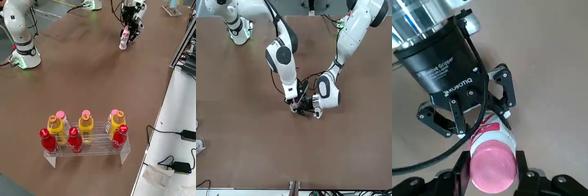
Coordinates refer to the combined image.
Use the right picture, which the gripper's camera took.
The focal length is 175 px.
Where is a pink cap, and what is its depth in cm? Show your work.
Position in the image: (491, 166)
Endpoints: (493, 140), (493, 192)
Apparent span = 192 − 140 = 52 px
Actual span ≈ 4.0 cm
Depth = focal length × actual span ÷ apparent span = 175 × 4.0 ÷ 52 = 13.5 cm
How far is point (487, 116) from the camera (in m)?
0.218
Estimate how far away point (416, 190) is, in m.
0.098
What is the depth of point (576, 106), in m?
0.344
